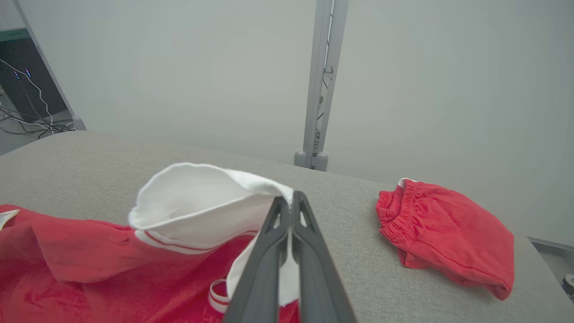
<question>what depth is the point at (108, 169) at
[cm]</question>
<answer>~40.9 centimeters</answer>
<question>Is the point at (385, 133) set back farther from the camera than the point at (233, 150)? Return a boolean.</question>
<answer>false</answer>
<question>How far off is the point at (412, 241) from whoever took this picture, in cm?</question>
<answer>~27.0 centimeters</answer>
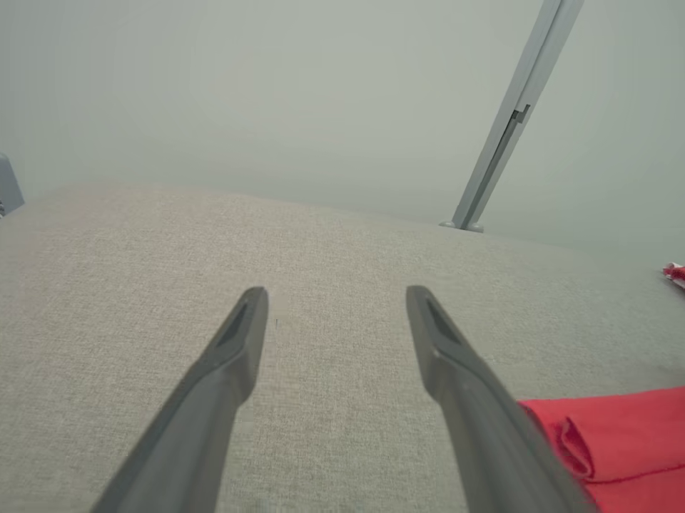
<question>what depth is the garment near (636, 441) at
[cm]</question>
<answer>~20.6 centimeters</answer>
<question>Is the point at (459, 422) set back farther from the camera than the point at (471, 321)? Return a boolean.</question>
<answer>false</answer>
<question>How far off is the point at (346, 395) from whoever took this picture, in cm?</question>
<answer>~22.3 centimeters</answer>
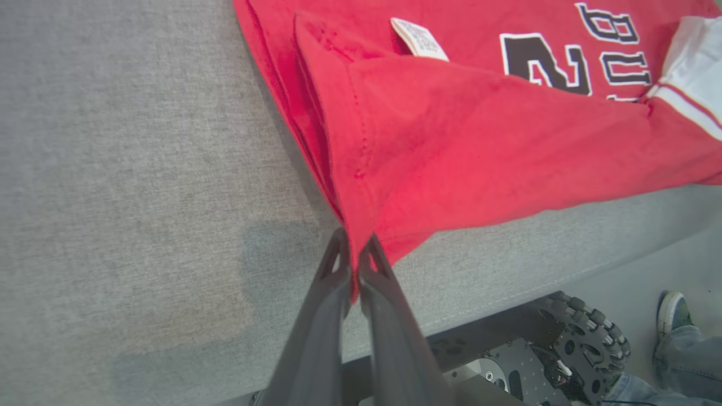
<question>what depth is the garment near (479, 129) at
[cm]</question>
<answer>~14.9 centimeters</answer>
<question>How far off is the point at (119, 260) from whoever took this picture, in cm?</question>
<answer>~11.1 centimeters</answer>
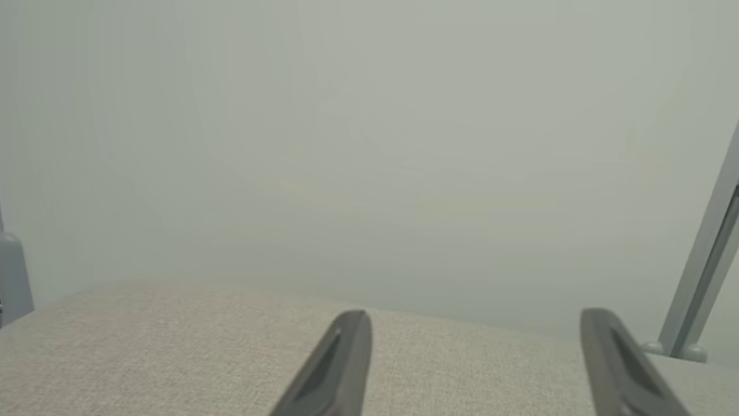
<question>what depth is the point at (321, 310) at
[cm]</question>
<answer>~46.7 centimeters</answer>
<question>How far off is the point at (45, 341) from whoever took this picture, in cm?</question>
<answer>~39.5 centimeters</answer>
